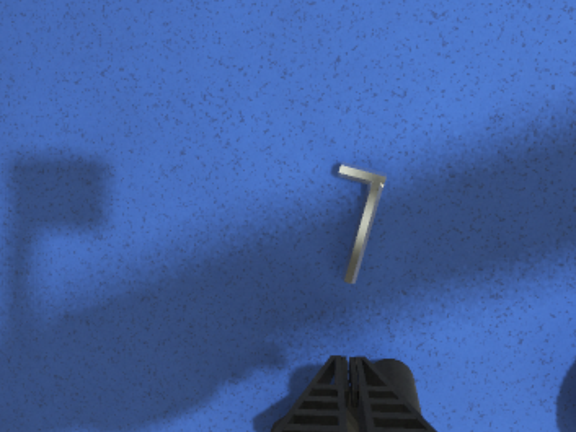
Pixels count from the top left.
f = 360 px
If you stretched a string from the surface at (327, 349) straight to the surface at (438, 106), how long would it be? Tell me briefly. Around 14.0 cm, point to point.
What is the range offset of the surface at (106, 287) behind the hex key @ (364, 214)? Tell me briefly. 4.6 cm behind.
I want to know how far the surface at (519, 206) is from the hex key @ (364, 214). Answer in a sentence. They're about 7.6 cm apart.
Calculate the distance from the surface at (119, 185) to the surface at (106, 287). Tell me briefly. Around 6.2 cm.
